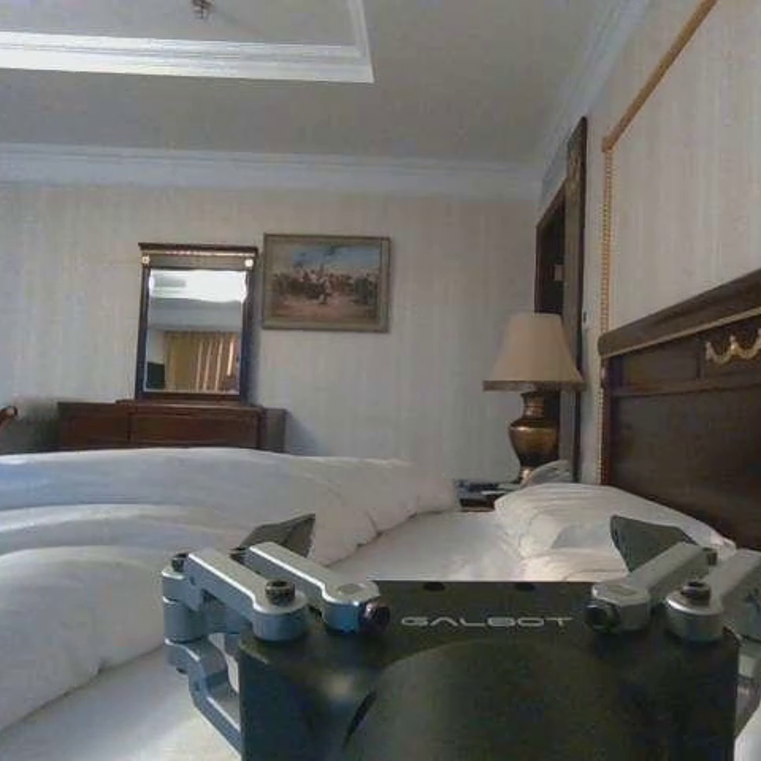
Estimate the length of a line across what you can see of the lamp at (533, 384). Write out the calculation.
True span ≈ 56.2 cm
Endpoints: (510, 319), (556, 446)
Span in the image = √((556 − 510)² + (446 − 319)²) = 135 px
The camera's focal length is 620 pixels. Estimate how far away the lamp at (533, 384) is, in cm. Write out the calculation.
Distance from the camera = focal length × true span ÷ span in the image = 620 × 56.2 ÷ 135 = 258.1 cm
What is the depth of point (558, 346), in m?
2.535
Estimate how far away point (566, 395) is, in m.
2.854
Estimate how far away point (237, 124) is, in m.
3.437
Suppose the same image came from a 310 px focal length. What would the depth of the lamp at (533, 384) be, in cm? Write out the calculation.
Distance from the camera = focal length × true span ÷ span in the image = 310 × 56.2 ÷ 135 = 129.1 cm
